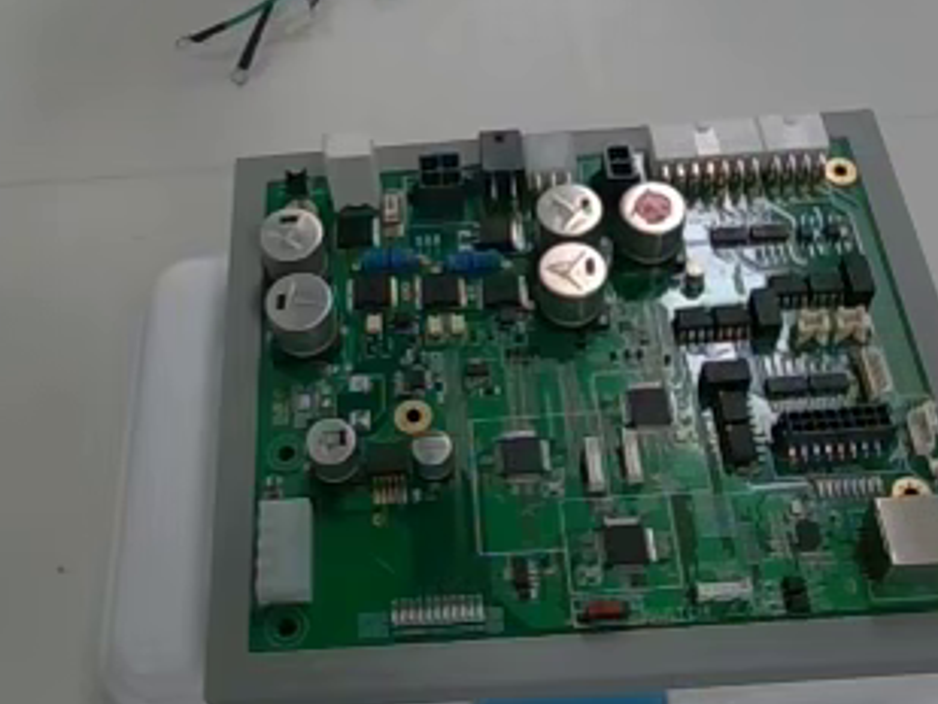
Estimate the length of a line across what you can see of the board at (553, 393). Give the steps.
Actual size ≈ 17.0 cm
Opposite edges: (260, 407), (924, 377)
Apparent size = sqrt((924 - 260)^2 + (407 - 377)^2) = 665 px
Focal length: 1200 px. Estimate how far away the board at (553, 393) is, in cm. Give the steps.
Distance from the camera = focal length * actual size / apparent size = 1200 * 17.0 / 665 = 30.7 cm
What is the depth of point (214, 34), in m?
0.61
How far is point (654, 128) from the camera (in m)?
0.34
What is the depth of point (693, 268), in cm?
32.3
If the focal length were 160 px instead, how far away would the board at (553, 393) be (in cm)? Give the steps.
Distance from the camera = focal length * actual size / apparent size = 160 * 17.0 / 665 = 4.1 cm
